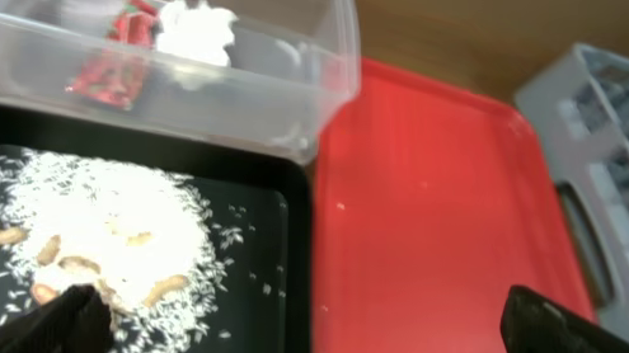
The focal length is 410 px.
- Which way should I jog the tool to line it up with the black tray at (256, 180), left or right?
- left
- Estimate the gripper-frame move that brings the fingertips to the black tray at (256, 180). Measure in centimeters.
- 4 centimeters to the left / 11 centimeters down / 25 centimeters forward
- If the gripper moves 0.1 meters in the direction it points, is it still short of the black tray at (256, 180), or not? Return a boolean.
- true
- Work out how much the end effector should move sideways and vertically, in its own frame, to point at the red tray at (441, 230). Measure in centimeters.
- 14 centimeters to the right / 17 centimeters down
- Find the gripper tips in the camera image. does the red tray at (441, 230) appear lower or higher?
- higher
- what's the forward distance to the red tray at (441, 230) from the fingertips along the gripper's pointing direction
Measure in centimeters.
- ~27 centimeters
